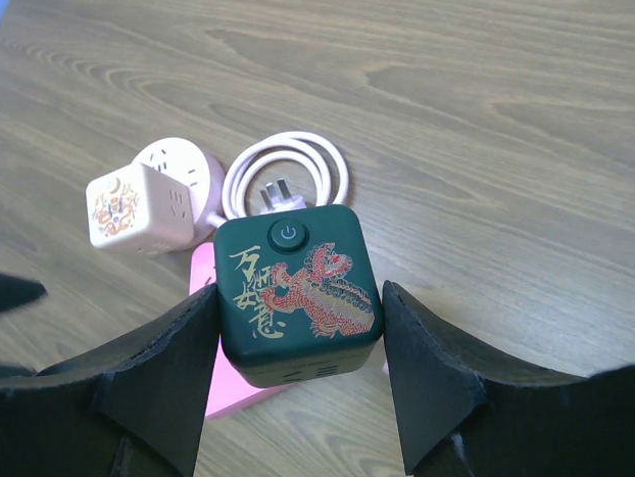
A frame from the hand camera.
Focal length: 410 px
The depth of the green cube at pixel <295, 271> is 14.3 centimeters.
Of the two, the surface at <107, 365> and the surface at <585, 201>, the farther is the surface at <585, 201>.
Comparing the surface at <87, 428> and the surface at <462, 274>, the smaller distance from the camera belongs to the surface at <87, 428>.
The picture puts the surface at <347, 389> at a depth of 29.9 centimeters.
The surface at <614, 236> has a depth from the camera of 26.0 centimeters.
The surface at <21, 216> appears at a camera distance of 46.0 centimeters.
The direct distance between the surface at <107, 365> and the green cube at pixel <295, 271> works out to 7.4 centimeters.
